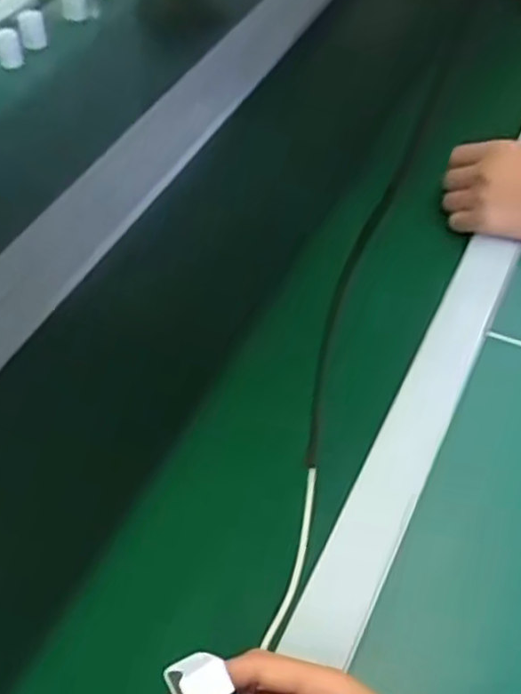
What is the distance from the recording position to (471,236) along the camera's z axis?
0.683m

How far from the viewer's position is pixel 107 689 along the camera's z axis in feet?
1.377

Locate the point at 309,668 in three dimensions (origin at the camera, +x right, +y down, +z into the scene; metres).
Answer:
(0.024, 0.165, 0.333)

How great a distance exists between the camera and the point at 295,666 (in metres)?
0.334

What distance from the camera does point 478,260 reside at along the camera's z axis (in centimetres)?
65.7

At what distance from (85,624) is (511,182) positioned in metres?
0.501

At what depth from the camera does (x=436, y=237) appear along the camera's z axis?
0.691 metres

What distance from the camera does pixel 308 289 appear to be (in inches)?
46.51

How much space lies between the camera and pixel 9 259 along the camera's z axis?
64.2cm

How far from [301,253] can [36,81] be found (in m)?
0.482

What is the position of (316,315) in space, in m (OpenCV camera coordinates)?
(0.083, -0.042, 1.190)

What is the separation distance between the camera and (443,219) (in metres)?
0.704

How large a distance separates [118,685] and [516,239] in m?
0.502

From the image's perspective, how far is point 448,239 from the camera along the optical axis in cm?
69.2

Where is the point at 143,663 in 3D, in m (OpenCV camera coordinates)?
(-0.080, 0.217, 0.433)
